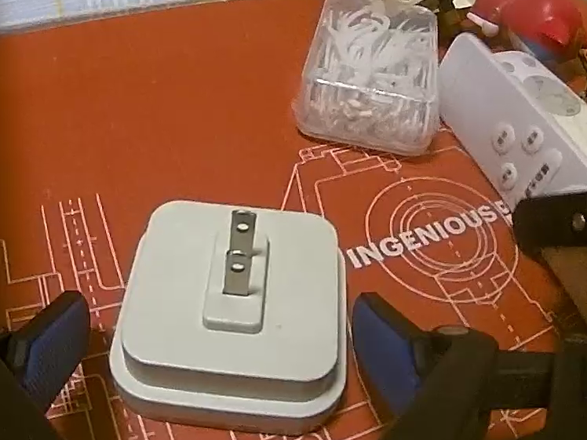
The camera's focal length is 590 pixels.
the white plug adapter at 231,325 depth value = 0.14 meters
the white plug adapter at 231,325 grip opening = 0.06 meters
